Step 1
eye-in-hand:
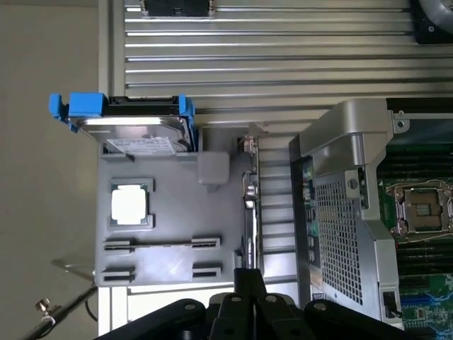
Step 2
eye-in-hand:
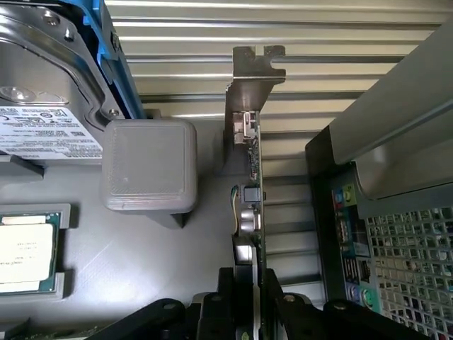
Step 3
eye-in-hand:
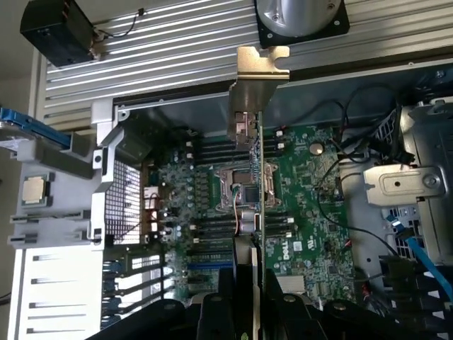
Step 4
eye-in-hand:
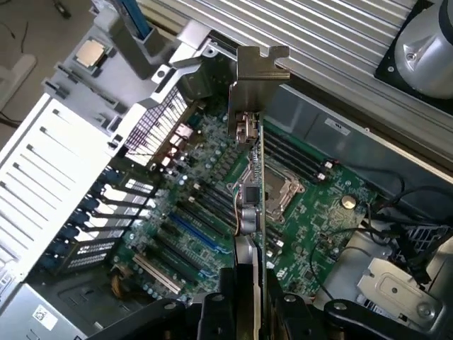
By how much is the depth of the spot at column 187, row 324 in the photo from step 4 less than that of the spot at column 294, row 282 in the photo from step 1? 28cm.
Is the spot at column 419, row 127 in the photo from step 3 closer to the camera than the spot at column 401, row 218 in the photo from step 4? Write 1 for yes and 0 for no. 1
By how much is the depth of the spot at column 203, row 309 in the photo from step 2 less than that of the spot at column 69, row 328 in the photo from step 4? 18cm.
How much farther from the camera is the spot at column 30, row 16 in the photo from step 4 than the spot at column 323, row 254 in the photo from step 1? 129cm.
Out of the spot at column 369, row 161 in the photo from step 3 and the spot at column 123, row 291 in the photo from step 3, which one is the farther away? The spot at column 369, row 161 in the photo from step 3.
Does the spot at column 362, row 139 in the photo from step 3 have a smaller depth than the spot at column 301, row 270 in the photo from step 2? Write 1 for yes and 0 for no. 0
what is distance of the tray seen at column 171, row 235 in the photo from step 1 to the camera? About 36cm.
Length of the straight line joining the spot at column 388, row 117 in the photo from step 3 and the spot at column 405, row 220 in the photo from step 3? About 14cm.
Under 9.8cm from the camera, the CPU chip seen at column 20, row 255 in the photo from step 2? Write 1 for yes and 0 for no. 0
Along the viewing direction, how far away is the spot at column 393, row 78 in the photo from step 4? About 45cm.
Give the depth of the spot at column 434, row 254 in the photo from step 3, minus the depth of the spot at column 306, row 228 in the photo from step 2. 8cm.
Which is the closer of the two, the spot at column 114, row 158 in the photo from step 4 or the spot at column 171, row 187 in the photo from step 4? The spot at column 114, row 158 in the photo from step 4.
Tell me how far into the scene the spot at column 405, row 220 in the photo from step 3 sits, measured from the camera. About 36cm.
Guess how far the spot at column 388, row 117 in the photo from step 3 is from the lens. About 38cm.
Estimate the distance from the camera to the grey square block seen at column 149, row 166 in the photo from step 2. About 8cm.
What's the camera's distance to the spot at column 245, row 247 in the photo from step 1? About 30cm.
